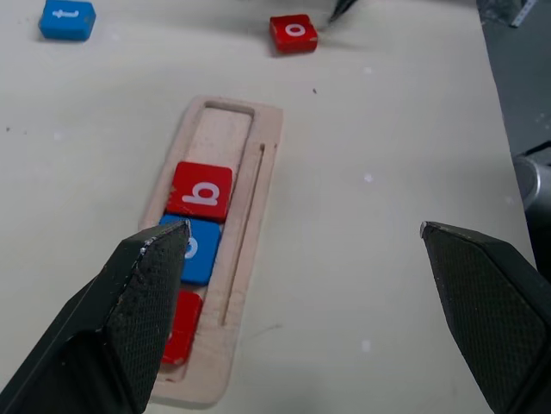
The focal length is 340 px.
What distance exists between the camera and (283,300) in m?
0.165

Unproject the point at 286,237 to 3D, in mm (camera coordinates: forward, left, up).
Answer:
(180, -6, -16)

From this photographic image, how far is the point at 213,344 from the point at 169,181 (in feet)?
0.293

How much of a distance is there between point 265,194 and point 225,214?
0.026 meters

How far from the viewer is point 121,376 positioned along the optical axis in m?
0.064

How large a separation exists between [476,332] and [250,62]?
0.709 ft

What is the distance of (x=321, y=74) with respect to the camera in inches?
9.28

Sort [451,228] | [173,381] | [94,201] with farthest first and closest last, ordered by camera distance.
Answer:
[94,201] > [173,381] > [451,228]

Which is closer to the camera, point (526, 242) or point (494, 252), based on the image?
point (494, 252)

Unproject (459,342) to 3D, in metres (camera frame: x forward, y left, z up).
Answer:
(0.084, -0.046, -0.034)

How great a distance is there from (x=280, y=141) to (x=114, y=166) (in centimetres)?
9.7

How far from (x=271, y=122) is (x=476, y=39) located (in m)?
0.195

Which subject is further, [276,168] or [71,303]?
[276,168]

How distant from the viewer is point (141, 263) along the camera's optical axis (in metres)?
0.071

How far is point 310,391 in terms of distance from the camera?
147mm

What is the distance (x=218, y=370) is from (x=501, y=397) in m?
0.110

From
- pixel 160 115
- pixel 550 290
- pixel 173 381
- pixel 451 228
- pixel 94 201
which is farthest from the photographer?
pixel 160 115

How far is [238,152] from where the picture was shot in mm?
201

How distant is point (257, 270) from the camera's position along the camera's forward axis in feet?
0.559

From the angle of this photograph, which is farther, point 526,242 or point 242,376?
point 526,242

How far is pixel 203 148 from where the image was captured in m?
0.201

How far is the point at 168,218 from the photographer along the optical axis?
172 millimetres

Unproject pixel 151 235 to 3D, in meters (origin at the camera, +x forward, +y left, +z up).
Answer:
(0.083, 0.030, -0.007)
